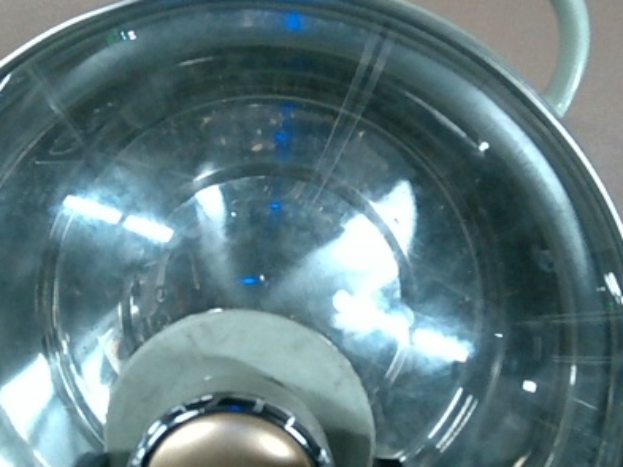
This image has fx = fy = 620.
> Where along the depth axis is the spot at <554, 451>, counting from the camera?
~194 mm
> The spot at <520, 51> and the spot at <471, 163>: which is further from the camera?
the spot at <520, 51>
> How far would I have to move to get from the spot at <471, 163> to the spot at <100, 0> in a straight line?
~208 mm
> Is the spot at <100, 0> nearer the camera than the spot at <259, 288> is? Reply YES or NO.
NO
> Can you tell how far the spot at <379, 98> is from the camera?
~186 mm
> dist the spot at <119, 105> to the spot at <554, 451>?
~173 mm
